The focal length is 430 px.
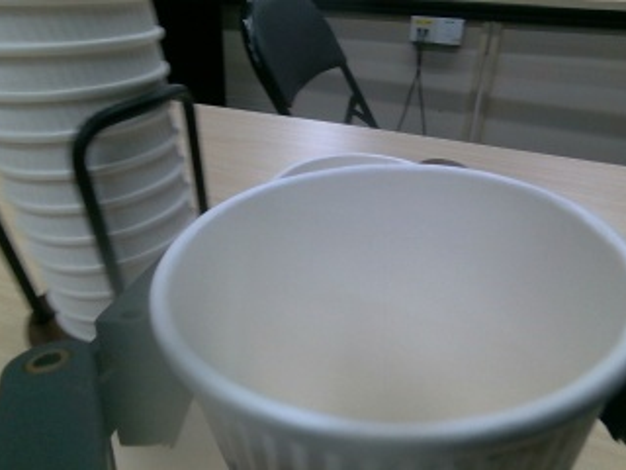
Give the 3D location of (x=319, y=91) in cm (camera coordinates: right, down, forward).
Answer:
(3.0, -57.6, 170.2)

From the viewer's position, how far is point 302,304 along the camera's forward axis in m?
0.098

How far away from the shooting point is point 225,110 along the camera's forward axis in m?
0.586

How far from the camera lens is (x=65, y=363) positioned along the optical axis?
2.49 inches

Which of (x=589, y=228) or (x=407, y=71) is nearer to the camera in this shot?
(x=589, y=228)

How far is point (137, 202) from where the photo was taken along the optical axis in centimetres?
18.7

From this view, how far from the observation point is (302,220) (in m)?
0.094

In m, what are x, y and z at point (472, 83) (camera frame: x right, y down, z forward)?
(0.558, -0.530, 1.452)

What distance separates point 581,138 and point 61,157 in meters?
1.628

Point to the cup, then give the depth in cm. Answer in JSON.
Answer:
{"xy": [402, 324], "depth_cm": 10.2}

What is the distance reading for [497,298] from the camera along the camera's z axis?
0.089 metres

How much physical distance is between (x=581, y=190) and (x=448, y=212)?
355 millimetres

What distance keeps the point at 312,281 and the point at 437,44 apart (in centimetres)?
154.5

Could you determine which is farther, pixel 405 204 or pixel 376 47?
pixel 376 47

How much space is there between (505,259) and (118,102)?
0.478 ft

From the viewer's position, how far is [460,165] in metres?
0.423

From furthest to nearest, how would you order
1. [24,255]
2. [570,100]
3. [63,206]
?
[570,100] → [24,255] → [63,206]

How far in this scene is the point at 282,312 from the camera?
9.5 cm
